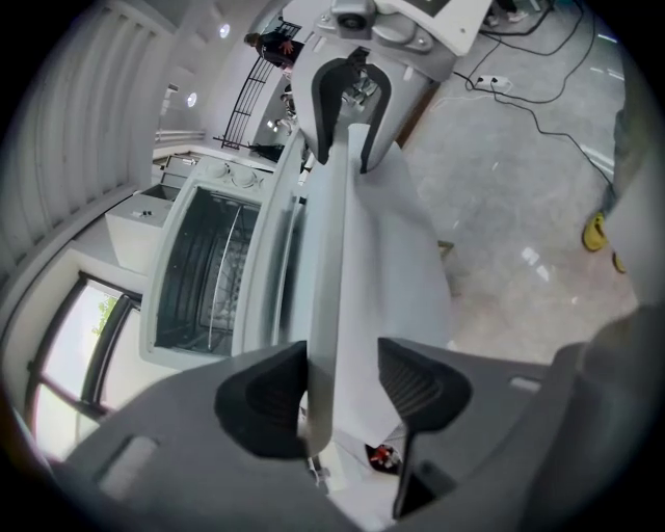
the spot at pixel <464, 314> distance to camera = 0.540 m.
depth at the spot at pixel <482, 241> = 0.536 m.
the spot at pixel <240, 273> observed depth = 0.446 m.
